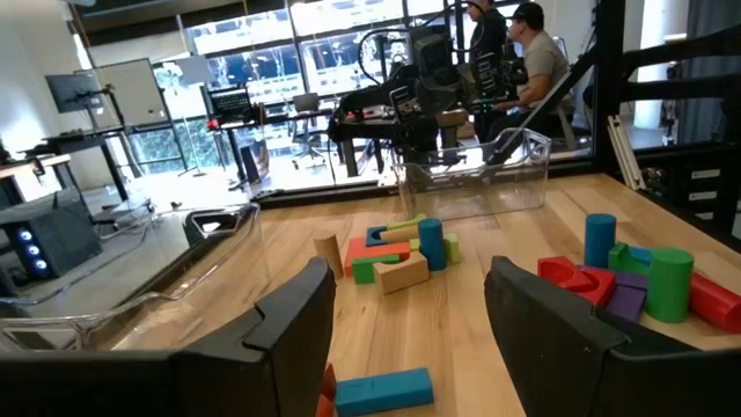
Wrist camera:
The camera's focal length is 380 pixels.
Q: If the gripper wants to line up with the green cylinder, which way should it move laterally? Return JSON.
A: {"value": "right"}
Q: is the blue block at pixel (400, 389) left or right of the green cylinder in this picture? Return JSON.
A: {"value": "left"}
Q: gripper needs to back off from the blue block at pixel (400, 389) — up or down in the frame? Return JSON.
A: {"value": "up"}
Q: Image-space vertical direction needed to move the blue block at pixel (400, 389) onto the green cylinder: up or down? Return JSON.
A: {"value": "up"}
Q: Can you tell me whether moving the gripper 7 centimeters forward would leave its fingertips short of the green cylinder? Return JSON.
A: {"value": true}
